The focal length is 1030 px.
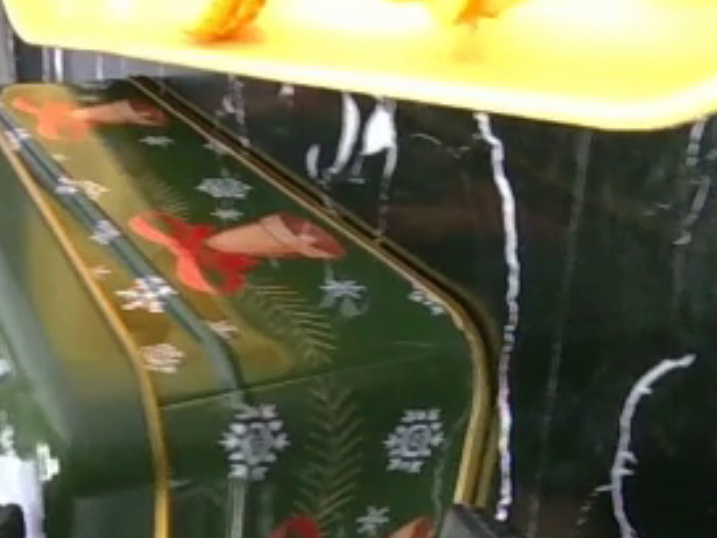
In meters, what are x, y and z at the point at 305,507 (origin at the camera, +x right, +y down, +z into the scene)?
(-0.008, 0.034, 0.146)

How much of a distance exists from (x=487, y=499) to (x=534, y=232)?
0.045m

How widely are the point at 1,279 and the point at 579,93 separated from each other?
95 mm

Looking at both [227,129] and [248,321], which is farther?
[227,129]

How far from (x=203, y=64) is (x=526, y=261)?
87 millimetres

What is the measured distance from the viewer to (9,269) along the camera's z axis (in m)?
0.164

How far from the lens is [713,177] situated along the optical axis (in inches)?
4.88

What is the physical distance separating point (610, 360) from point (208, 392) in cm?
5.4

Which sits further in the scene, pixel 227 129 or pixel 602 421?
pixel 227 129

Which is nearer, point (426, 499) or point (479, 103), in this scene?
point (479, 103)

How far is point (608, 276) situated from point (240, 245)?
6.6 centimetres

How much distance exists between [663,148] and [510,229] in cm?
3.0

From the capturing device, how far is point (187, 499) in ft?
0.440

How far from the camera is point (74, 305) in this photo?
0.502 ft

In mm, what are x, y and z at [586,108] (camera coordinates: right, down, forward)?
(25, -17, 119)

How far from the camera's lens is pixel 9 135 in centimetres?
22.2

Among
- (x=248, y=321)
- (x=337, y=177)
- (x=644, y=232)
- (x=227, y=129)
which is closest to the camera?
(x=644, y=232)

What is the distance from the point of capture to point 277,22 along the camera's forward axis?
0.654ft

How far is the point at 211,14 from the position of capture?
0.202 m

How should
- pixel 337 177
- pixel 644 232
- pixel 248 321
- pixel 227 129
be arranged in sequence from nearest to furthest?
pixel 644 232, pixel 248 321, pixel 337 177, pixel 227 129

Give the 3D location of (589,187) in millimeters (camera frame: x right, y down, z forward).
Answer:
(30, -10, 141)

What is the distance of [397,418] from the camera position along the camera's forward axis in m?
0.149

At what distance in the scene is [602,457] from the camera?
143mm
